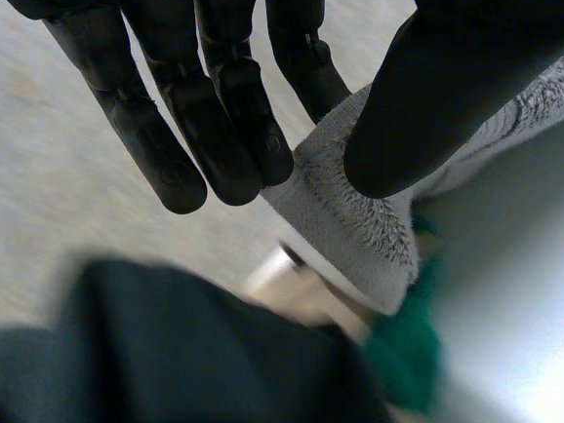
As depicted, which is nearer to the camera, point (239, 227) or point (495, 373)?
point (495, 373)

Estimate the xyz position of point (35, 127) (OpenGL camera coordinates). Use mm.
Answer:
(-320, 110, -491)

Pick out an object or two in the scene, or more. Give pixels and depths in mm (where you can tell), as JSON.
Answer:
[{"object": "green cloth", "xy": [406, 346], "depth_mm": 235}, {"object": "black cloth", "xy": [192, 363]}]

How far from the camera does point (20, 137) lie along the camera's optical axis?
48.7 cm

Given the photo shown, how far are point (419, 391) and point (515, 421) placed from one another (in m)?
0.049

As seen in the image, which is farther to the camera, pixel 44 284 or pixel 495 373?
pixel 44 284

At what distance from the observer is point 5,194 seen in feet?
1.601

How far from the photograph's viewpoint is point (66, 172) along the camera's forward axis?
0.507 m

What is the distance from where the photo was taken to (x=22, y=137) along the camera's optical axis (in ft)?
1.599

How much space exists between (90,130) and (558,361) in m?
0.544

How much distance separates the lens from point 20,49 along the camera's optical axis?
47.7cm

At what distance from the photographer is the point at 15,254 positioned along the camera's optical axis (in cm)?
49.8

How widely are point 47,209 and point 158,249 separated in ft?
0.507

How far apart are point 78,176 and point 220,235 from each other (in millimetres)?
211

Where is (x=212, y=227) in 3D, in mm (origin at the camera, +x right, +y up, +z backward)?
(-105, -24, -578)

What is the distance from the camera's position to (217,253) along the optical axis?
1.918ft

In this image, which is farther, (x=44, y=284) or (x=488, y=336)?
(x=44, y=284)

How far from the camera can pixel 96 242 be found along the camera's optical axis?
0.528 m
